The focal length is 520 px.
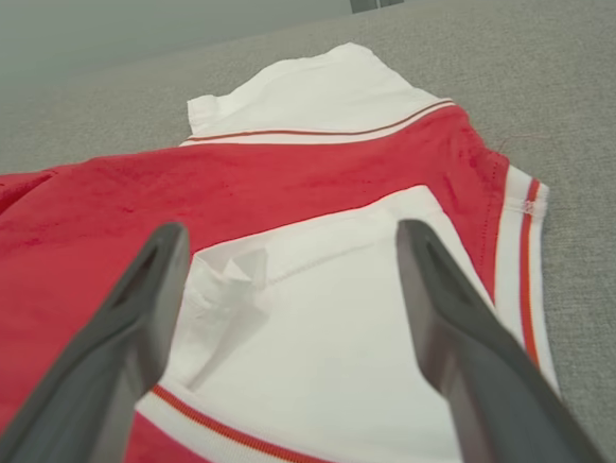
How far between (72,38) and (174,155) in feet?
2.09

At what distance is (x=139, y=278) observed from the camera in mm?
90

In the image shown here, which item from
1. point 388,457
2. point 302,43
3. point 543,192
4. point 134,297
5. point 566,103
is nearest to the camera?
point 134,297

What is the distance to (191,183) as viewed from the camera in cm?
28.6

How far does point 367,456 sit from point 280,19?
689mm

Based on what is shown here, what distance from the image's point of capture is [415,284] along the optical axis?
9.9cm

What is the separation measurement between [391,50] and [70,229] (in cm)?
24.3

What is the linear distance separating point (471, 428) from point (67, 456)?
2.14 inches

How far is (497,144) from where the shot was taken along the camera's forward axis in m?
0.27

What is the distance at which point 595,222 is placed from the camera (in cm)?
22.3

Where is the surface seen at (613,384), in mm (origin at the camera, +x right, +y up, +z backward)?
(101, -51, -183)

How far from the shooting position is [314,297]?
0.693ft

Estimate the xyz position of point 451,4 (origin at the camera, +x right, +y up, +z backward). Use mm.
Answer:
(112, 178, -407)

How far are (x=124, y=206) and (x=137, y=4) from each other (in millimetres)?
579

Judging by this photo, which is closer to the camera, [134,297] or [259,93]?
[134,297]

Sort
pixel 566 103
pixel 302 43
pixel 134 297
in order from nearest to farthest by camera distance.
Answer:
pixel 134 297 < pixel 566 103 < pixel 302 43

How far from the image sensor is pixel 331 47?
15.67 inches

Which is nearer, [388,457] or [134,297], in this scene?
[134,297]

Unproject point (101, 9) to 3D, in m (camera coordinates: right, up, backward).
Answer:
(-0.315, 0.338, -0.753)

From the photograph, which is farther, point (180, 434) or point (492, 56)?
point (492, 56)

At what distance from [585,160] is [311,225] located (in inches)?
5.08

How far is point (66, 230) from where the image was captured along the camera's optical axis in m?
0.29

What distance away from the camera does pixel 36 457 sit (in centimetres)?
6.1
